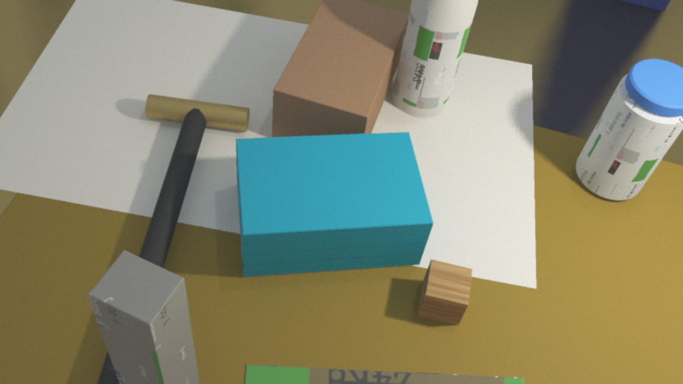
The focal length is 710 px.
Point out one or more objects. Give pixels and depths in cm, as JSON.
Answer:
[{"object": "hammer", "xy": [177, 174], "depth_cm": 71.5}, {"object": "cube", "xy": [445, 292], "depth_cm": 64.4}, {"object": "box", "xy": [330, 203], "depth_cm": 65.2}, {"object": "jar", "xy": [633, 130], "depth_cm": 70.0}]

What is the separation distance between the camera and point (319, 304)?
2.194ft

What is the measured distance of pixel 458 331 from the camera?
666 millimetres

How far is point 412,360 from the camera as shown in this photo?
0.643 metres

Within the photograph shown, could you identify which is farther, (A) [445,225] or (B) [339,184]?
(A) [445,225]

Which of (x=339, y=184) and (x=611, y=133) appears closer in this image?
(x=339, y=184)

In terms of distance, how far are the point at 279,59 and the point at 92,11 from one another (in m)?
0.246

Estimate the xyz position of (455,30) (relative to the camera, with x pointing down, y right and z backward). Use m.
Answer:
(-0.167, 0.118, -0.734)

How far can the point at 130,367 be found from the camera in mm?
495

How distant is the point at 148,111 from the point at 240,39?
0.175 m

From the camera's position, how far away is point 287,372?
0.398 metres

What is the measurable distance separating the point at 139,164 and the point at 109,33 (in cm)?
21.6

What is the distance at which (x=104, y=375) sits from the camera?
22.90 inches

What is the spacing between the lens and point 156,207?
2.268 feet

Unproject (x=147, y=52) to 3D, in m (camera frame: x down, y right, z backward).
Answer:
(-0.168, -0.234, -0.856)

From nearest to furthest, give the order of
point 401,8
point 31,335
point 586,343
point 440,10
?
point 31,335 < point 586,343 < point 440,10 < point 401,8

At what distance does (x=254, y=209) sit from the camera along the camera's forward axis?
64.0 centimetres

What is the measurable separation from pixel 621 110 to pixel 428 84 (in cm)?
20.4
